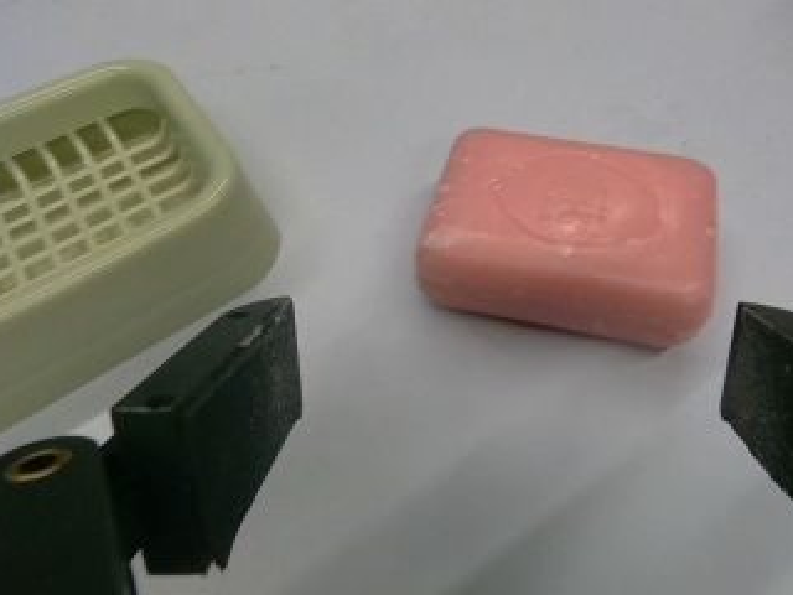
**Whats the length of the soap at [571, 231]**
74 mm

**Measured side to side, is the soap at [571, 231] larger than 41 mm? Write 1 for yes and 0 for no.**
1

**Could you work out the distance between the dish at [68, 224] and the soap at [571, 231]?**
147 mm

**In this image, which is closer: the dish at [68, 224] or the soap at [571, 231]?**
the soap

